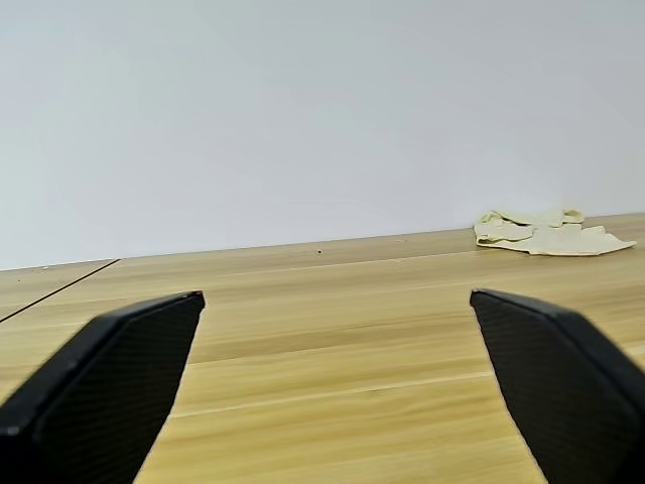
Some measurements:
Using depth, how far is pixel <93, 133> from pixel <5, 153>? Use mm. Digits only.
171
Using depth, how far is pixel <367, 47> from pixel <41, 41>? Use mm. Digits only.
552
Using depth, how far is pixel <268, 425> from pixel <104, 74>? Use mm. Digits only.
634
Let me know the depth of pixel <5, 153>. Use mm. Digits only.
544
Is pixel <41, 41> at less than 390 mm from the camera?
Nope.
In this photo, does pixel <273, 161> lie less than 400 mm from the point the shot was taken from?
Nope.
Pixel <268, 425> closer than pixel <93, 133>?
Yep.
